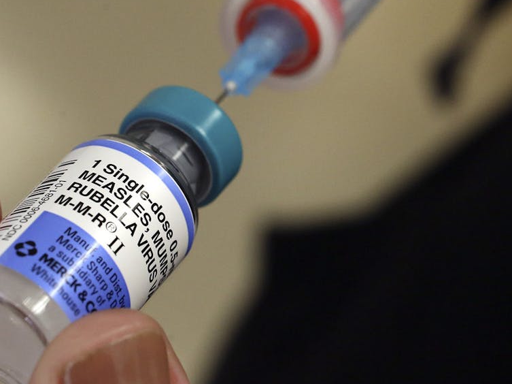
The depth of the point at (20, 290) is 11 centimetres.
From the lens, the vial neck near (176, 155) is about 13 centimetres away.
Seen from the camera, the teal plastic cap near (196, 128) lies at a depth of 13 centimetres.
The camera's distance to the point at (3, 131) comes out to 17 centimetres.
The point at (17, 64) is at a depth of 18 centimetres.
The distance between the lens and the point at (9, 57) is 18 centimetres.
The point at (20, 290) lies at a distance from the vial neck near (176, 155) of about 3 centimetres.
